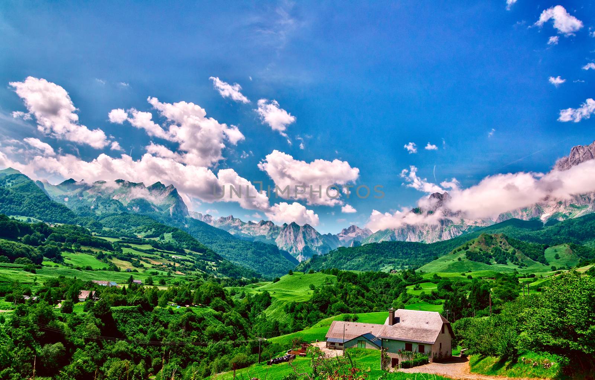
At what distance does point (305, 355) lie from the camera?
6094cm

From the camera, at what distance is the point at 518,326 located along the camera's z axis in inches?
1270

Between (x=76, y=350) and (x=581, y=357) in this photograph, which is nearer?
(x=581, y=357)

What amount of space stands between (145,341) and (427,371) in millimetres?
66381

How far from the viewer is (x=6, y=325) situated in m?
55.6

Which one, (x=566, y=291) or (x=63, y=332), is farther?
(x=63, y=332)

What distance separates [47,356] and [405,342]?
199 ft

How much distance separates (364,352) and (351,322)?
14.3 m

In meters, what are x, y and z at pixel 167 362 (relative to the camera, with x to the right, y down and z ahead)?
(-28.24, 37.41, 69.50)

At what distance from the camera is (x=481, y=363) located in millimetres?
38719

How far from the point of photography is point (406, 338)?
2046 inches

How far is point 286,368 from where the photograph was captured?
49.5 metres

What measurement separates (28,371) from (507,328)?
66015 millimetres

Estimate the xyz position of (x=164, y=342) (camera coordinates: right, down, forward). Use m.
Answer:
(-31.78, 36.64, 76.69)

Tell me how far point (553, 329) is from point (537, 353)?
19.0 feet

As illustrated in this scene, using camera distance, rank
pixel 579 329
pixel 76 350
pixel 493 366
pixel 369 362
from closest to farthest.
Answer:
pixel 579 329, pixel 493 366, pixel 369 362, pixel 76 350

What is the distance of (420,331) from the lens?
5228 cm

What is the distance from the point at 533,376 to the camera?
91.2 ft

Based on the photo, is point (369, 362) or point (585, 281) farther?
point (369, 362)

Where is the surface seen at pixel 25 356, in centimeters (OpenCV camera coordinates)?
(-4339, 2655, 5109)

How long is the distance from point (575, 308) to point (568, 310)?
1.37ft

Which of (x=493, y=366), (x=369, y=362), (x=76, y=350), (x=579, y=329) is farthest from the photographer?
(x=76, y=350)

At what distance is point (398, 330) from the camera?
54156 mm
